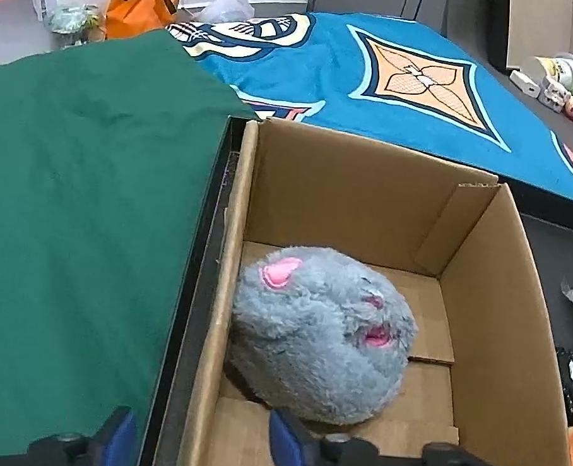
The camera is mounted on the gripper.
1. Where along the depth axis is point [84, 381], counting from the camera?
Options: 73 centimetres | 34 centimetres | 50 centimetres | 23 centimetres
23 centimetres
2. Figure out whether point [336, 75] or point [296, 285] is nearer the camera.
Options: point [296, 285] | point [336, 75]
point [296, 285]
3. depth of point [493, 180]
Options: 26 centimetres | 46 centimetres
26 centimetres
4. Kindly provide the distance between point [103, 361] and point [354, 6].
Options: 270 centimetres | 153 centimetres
153 centimetres
